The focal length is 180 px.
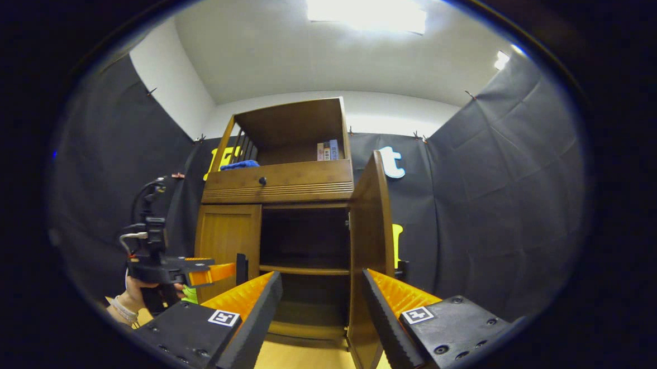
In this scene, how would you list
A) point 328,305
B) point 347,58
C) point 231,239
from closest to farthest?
point 231,239
point 328,305
point 347,58

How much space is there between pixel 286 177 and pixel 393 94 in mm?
2533

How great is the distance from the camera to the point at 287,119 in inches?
36.97

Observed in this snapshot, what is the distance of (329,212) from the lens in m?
0.596

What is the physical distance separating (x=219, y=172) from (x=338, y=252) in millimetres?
662

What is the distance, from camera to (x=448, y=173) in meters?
0.959

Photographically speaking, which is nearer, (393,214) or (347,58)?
(393,214)

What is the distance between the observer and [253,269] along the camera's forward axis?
17.89 inches

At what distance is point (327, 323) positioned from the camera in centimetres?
53.4

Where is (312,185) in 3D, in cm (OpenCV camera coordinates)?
(-5.1, 0.4, 55.2)

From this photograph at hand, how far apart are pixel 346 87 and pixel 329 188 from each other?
91.91 inches

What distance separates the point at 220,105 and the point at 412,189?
9.472 feet

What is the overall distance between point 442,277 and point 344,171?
0.960m

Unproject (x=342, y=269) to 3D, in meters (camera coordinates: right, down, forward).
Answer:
(0.045, 0.291, 0.483)

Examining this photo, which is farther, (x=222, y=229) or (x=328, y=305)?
(x=328, y=305)

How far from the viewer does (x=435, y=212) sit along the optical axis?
1.011 meters

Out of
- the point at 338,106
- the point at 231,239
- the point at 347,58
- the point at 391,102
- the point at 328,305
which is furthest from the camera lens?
the point at 391,102

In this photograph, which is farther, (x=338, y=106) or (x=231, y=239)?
(x=338, y=106)

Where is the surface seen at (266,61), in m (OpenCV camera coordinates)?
(-0.745, -1.774, 1.637)

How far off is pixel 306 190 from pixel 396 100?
236.6 cm

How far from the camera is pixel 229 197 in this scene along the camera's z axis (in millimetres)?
562

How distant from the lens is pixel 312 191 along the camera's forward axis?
542mm

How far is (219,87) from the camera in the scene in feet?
6.123
